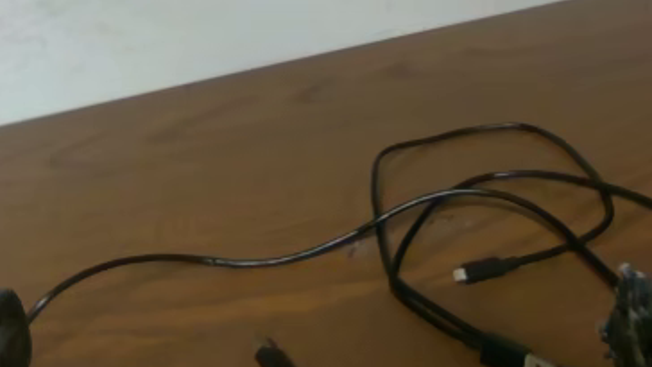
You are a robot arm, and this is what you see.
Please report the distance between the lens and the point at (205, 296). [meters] 0.352 meters
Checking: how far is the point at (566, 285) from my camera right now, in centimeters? 31.4 centimeters
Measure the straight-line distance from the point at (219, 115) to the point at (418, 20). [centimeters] 22.9 centimeters
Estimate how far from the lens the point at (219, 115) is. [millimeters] 535 millimeters
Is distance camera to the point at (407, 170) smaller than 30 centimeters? No
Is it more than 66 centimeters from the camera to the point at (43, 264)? No
